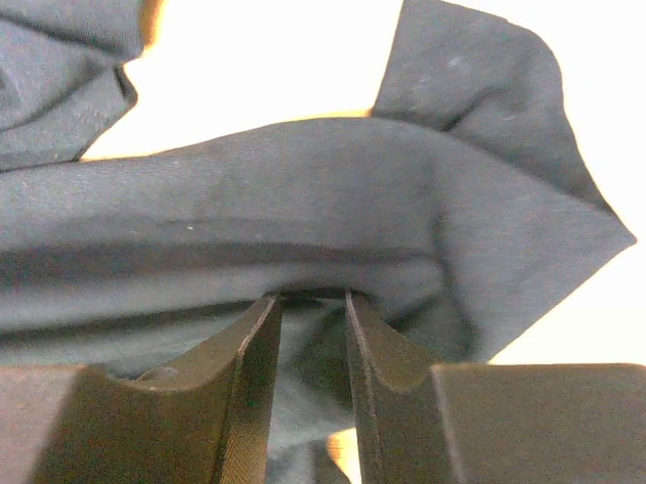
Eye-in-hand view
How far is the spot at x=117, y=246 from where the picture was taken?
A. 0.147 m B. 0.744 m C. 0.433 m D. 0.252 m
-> A
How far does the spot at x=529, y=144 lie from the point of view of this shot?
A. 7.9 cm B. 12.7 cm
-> B
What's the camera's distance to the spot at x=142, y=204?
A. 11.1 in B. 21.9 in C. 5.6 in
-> C
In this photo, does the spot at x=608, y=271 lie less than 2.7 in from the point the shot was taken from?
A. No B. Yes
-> A
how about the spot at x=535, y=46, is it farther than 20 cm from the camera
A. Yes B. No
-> B
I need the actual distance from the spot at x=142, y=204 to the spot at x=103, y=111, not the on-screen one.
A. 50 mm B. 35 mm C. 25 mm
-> B
